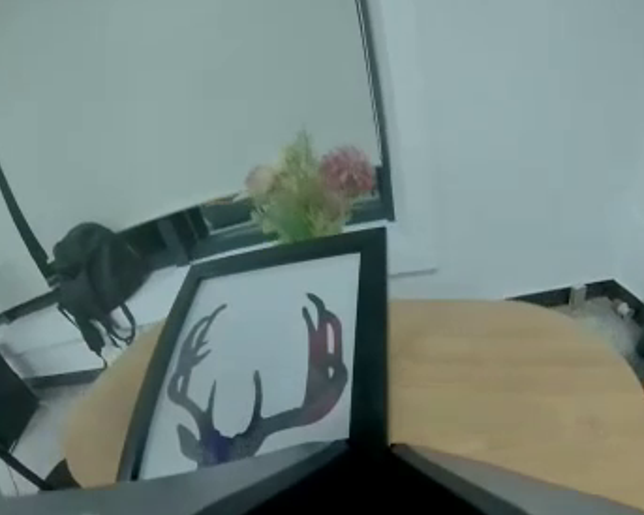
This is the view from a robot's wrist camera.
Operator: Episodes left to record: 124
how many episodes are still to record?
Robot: 124 episodes
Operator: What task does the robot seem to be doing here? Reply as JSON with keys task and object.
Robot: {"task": "handling or positioning a framed picture at the table", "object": "black picture frame"}
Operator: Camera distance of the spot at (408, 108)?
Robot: 76.2 cm
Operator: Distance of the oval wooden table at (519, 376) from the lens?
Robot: 31.0 cm
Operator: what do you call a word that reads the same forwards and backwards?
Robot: A palindrome
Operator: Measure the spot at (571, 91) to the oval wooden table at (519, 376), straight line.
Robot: 94.4 cm
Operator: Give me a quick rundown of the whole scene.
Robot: A black-framed picture of an antlered animal's head is in front of the gripper, over a light wood table with rounded ends. Behind it are pink and green flowers and a whiteboard on a pale wall. A black bag hangs off to the left.
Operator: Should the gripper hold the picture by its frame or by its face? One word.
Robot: Frame
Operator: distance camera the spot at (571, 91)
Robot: 65.7 cm
